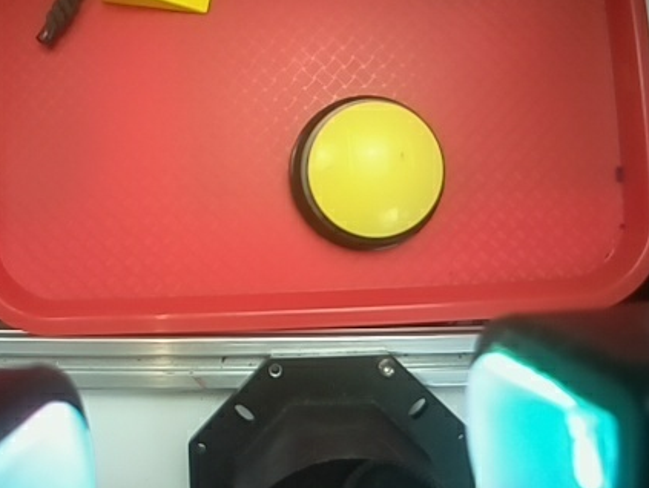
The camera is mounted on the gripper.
The distance from the camera to point x=616, y=31 is 0.33 m.
The vector from point x=470, y=63 to point x=141, y=217 has a length of 0.23 m.
A straight line from point x=616, y=31 to point x=138, y=315 would be 0.36 m long.
Point x=138, y=315 appears at a camera distance of 0.30 m.
The segment joining point x=212, y=180 and point x=158, y=412 has a length of 0.15 m.
Along the camera's viewing axis, point x=191, y=376 is 0.32 m out.
